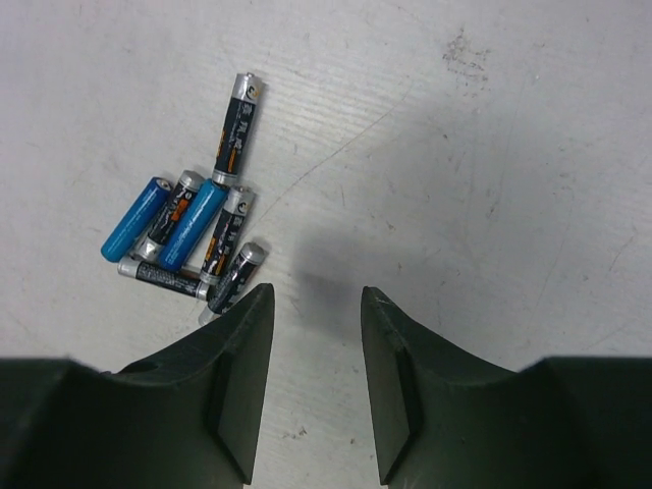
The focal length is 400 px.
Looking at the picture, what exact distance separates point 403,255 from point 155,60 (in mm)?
127

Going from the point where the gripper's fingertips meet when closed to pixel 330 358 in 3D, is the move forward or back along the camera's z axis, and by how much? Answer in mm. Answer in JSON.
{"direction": "forward", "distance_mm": 27}

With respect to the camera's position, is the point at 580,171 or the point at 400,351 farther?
the point at 580,171

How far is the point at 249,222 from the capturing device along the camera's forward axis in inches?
6.62

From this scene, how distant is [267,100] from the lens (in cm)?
15.6

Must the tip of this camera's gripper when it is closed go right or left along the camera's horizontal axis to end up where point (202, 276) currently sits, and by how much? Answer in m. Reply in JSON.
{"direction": "left", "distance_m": 0.048}

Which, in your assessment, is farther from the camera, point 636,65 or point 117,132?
point 117,132

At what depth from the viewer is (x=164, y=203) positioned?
166 millimetres

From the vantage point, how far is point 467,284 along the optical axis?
0.522 feet

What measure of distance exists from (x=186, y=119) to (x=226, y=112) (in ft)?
0.057

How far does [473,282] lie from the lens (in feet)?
0.520

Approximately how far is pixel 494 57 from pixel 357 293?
0.102 meters

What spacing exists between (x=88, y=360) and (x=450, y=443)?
199 millimetres

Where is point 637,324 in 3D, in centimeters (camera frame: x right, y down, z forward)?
(12.0, 3.1, 15.2)

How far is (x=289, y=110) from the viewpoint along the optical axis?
0.511 feet

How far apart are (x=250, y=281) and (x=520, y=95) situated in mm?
127

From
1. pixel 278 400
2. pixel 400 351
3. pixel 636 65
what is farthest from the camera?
pixel 278 400

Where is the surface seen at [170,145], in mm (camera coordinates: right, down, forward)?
(-64, -41, 167)

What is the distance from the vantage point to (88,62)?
16.5 centimetres

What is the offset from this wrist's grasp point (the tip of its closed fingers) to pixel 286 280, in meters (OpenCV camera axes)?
(-0.013, -0.003, 0.022)

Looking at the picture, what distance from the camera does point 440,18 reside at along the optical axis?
5.53 inches

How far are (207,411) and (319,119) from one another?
118 mm

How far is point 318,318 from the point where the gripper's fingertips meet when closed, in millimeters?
27

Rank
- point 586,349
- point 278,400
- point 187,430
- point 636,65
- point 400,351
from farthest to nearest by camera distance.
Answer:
point 278,400
point 586,349
point 636,65
point 400,351
point 187,430

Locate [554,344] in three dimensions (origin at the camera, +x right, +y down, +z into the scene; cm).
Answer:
(9.2, 4.1, 15.9)

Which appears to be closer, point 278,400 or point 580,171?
point 580,171

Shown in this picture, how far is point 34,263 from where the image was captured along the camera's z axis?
0.191 m
